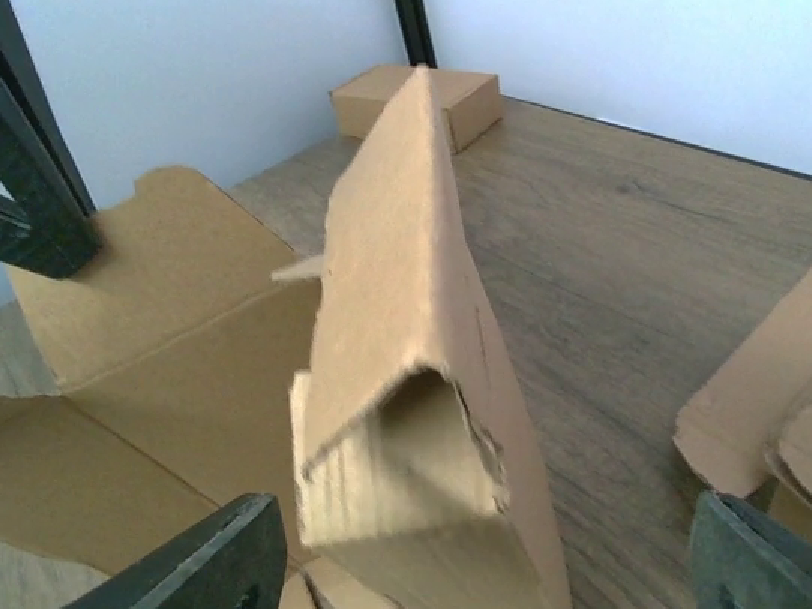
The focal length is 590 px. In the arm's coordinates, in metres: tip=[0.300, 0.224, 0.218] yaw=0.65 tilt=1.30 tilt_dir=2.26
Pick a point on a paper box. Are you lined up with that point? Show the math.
Paper box: at (171, 344)
Going straight down, the gripper lands: below the image
Error right in the image ≈ -0.103 m
Error up in the image ≈ 0.083 m
Image right, in the arm's axes = (cos(yaw), sin(yaw)) = (cos(0.65), sin(0.65)) = (0.796, 0.605)
Image up, in the arm's axes = (-sin(yaw), cos(yaw)) = (-0.605, 0.796)
Move = error right × image right + error up × image up = -0.103 × (0.796, 0.605) + 0.083 × (-0.605, 0.796) = (-0.132, 0.004) m
Target = tip + move = (0.300, 0.224) + (-0.132, 0.004) = (0.168, 0.228) m
Length of the move = √((-0.132)² + 0.004²) = 0.132 m
Lined up (within 0.02 m)? 0.132 ≥ 0.02, so no
